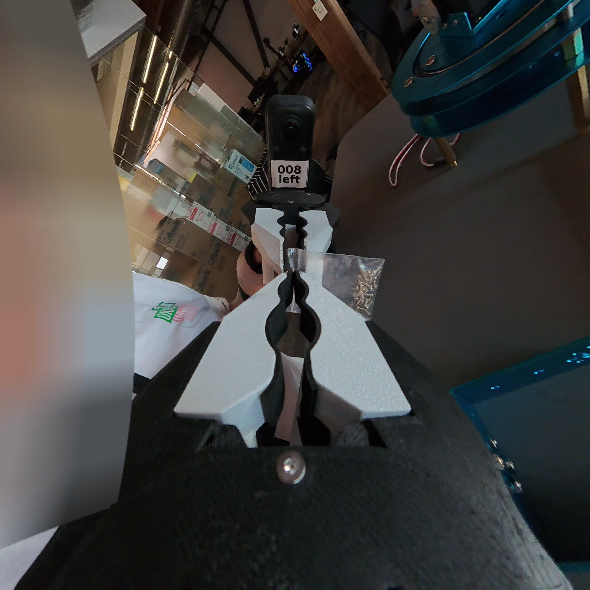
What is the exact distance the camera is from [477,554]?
4.0cm

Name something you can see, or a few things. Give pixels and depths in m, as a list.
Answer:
- blue round assembly (478, 64): 0.121 m
- blue plate (526, 399): 0.112 m
- screws (363, 287): 0.142 m
- bag (348, 277): 0.141 m

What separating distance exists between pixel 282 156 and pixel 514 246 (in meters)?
0.206

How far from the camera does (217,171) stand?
2.870 metres

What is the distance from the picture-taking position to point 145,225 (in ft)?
7.396

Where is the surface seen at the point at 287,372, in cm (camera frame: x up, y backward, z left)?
(-8.5, -27.3, 0.8)

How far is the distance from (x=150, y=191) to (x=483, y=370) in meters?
2.865

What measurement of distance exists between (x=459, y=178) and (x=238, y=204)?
3.003 meters

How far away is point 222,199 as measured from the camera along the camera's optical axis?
2788mm

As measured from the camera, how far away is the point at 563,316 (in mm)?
115

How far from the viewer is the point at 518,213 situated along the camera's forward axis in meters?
0.149

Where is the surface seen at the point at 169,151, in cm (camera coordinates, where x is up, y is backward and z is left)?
(150.1, -258.7, 131.2)

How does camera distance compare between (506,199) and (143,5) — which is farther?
(143,5)

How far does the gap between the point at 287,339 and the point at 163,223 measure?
2.347 metres

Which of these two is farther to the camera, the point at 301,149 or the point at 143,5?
the point at 143,5

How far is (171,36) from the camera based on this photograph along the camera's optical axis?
4.579m

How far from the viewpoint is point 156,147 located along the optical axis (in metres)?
2.519

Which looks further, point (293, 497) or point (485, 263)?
point (485, 263)
